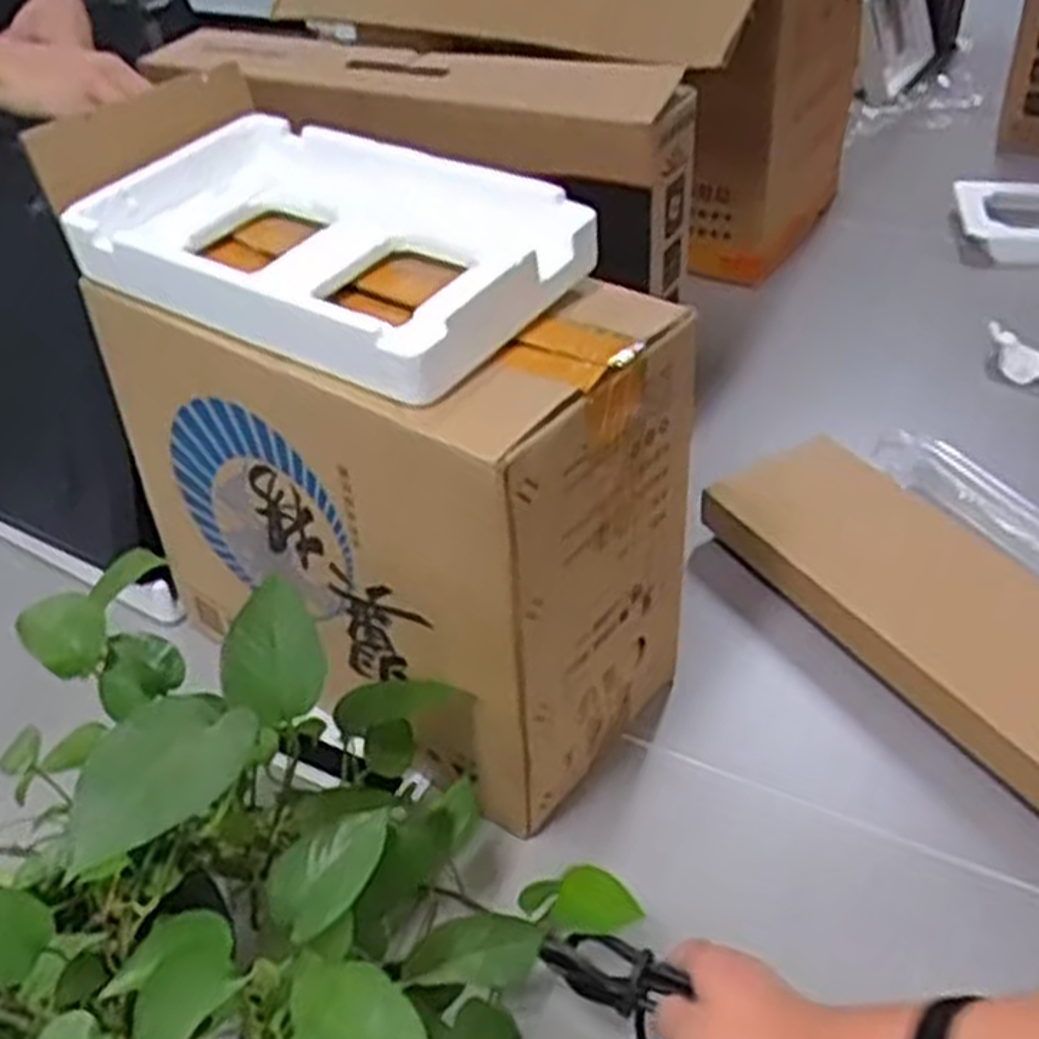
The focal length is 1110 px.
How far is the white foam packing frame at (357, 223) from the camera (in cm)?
74.3
